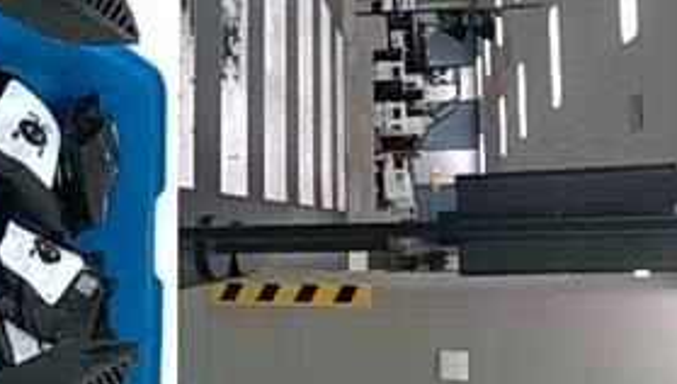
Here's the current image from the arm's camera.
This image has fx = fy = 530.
I want to know how far the spot at pixel column 668, row 69 is from the camera. [centimeters] Answer: 367
How long would a straight line from the spot at pixel column 668, row 69 to the spot at pixel column 522, row 339 be? [centimeters] Answer: 251
Which has the larger distance to the camera, the spot at pixel column 646, row 207 or the spot at pixel column 607, row 108? Answer: spot at pixel column 607, row 108
